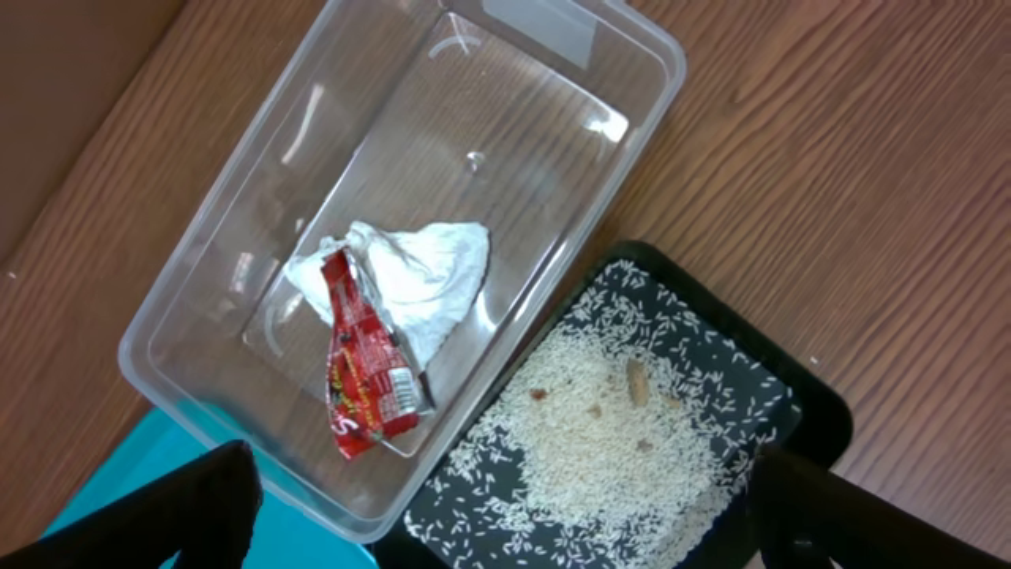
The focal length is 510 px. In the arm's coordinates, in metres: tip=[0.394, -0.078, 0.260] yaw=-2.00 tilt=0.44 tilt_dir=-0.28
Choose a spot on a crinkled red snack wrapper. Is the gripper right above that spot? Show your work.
Crinkled red snack wrapper: pixel (373, 386)
Going straight down, the gripper lands at: (530, 334)
Gap right in the image ≈ -0.105 m
Gap up in the image ≈ -0.034 m
Image right, in the arm's axes = (cos(yaw), sin(yaw)) = (cos(-2.00), sin(-2.00)) = (-0.416, -0.909)
Image up, in the arm's axes = (-sin(yaw), cos(yaw)) = (0.909, -0.416)
Move = gap right × image right + gap up × image up = -0.105 × (-0.416, -0.909) + (-0.034) × (0.909, -0.416) = (0.013, 0.110) m
Target = tip + move = (0.394, -0.078) + (0.013, 0.110) = (0.407, 0.032) m
Length of the move = √(0.013² + 0.110²) = 0.111 m
Lined up (within 0.02 m)? 0.111 ≥ 0.02, so no
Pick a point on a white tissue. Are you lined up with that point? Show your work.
White tissue: pixel (427, 266)
Going straight down, the gripper lands at: (530, 334)
Gap right in the image ≈ -0.069 m
Gap up in the image ≈ 0.048 m
Image right, in the arm's axes = (cos(yaw), sin(yaw)) = (cos(-2.00), sin(-2.00)) = (-0.416, -0.909)
Image up, in the arm's axes = (-sin(yaw), cos(yaw)) = (0.909, -0.416)
Move = gap right × image right + gap up × image up = -0.069 × (-0.416, -0.909) + 0.048 × (0.909, -0.416) = (0.072, 0.043) m
Target = tip + move = (0.394, -0.078) + (0.072, 0.043) = (0.466, -0.035) m
Length of the move = √(0.072² + 0.043²) = 0.084 m
Lined up (within 0.02 m)? 0.084 ≥ 0.02, so no
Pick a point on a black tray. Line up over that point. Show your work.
Black tray: pixel (812, 419)
Going straight down, the gripper lands at: (530, 334)
Gap right in the image ≈ 0.186 m
Gap up in the image ≈ -0.052 m
Image right, in the arm's axes = (cos(yaw), sin(yaw)) = (cos(-2.00), sin(-2.00)) = (-0.416, -0.909)
Image up, in the arm's axes = (-sin(yaw), cos(yaw)) = (0.909, -0.416)
Move = gap right × image right + gap up × image up = 0.186 × (-0.416, -0.909) + (-0.052) × (0.909, -0.416) = (-0.125, -0.147) m
Target = tip + move = (0.394, -0.078) + (-0.125, -0.147) = (0.269, -0.225) m
Length of the move = √((-0.125)² + (-0.147)²) = 0.193 m
Lined up before moving (within 0.02 m)? 0.193 ≥ 0.02, so no
